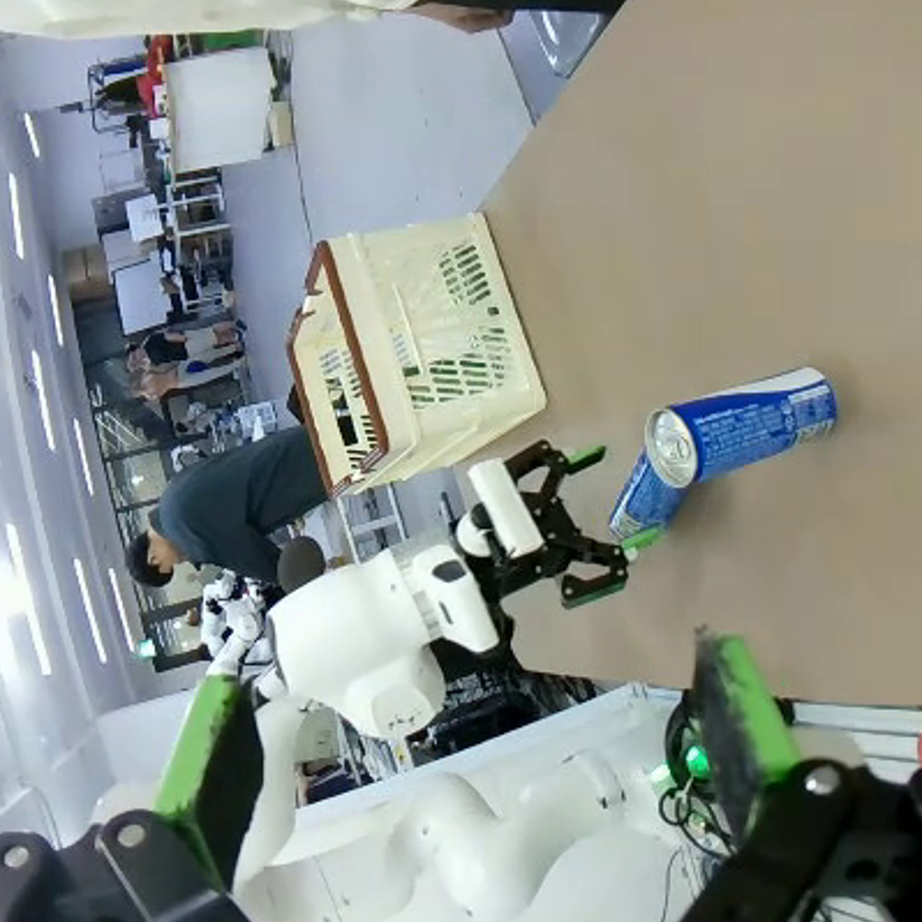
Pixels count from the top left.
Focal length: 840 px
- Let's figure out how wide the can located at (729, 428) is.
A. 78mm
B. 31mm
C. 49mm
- C. 49mm
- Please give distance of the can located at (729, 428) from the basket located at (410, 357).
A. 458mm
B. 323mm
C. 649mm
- A. 458mm
